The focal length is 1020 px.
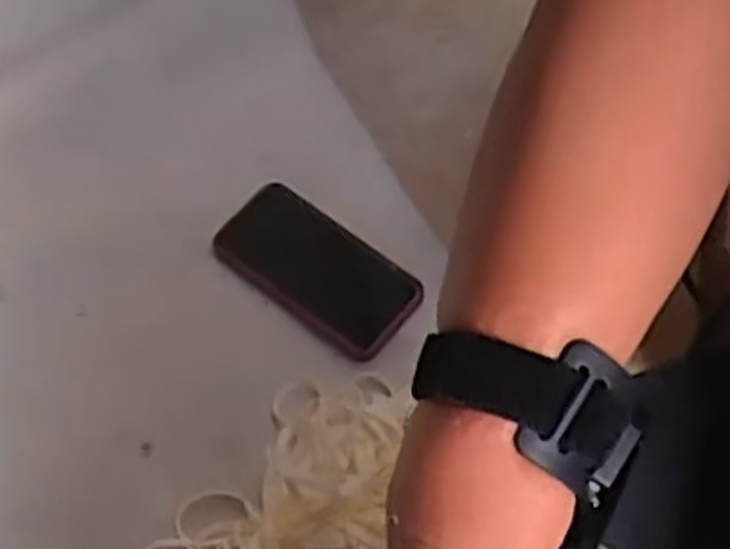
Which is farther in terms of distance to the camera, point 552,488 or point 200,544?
point 200,544

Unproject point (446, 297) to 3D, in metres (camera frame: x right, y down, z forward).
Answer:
(0.024, 0.007, 0.300)

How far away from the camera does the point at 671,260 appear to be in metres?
0.30

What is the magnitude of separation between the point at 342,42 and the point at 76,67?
249mm

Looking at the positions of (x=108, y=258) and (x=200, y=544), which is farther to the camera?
(x=108, y=258)

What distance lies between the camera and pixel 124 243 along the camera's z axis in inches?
34.23

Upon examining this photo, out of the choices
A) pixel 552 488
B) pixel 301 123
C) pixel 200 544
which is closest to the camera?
pixel 552 488

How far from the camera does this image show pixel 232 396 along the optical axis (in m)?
0.80

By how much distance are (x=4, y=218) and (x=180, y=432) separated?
233 mm

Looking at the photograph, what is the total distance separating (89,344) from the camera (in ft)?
2.71

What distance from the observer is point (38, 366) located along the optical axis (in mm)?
811

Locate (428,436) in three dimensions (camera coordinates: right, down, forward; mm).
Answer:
(18, 46, 285)

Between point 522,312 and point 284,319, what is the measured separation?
563mm

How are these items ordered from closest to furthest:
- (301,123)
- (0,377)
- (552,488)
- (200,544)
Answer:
(552,488) → (200,544) → (0,377) → (301,123)

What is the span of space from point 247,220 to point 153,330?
118 millimetres

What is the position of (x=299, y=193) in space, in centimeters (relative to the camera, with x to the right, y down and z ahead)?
(-5.5, -6.6, 86.4)

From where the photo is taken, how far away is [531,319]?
27.8 centimetres

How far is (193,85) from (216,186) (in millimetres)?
88

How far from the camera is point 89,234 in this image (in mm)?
863

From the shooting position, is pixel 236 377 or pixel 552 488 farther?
pixel 236 377

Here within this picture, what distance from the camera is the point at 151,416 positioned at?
793 mm

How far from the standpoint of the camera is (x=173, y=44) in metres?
0.91

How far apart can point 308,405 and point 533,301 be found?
0.49 meters
